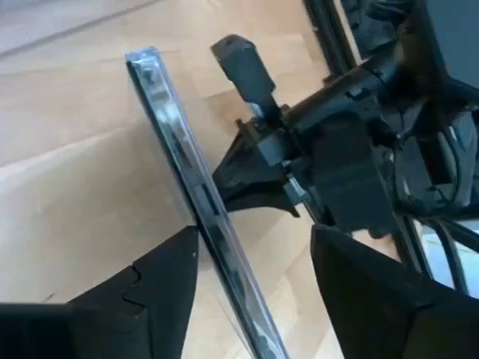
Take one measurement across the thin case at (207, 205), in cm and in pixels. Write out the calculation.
True size: about 1.2 cm
Opposite edges: (194, 211), (222, 200)
Size in the image = sqrt((222 - 194)^2 + (211 - 200)^2) = 30 px
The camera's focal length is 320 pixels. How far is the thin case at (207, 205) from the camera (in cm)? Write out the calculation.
Depth = focal length * true size / size in the image = 320 * 1.2 / 30 = 12.8 cm
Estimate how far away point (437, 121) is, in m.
0.17
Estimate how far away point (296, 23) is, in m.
0.49
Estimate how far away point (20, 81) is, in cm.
19.2
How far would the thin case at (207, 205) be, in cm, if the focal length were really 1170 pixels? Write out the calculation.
Depth = focal length * true size / size in the image = 1170 * 1.2 / 30 = 46.8 cm
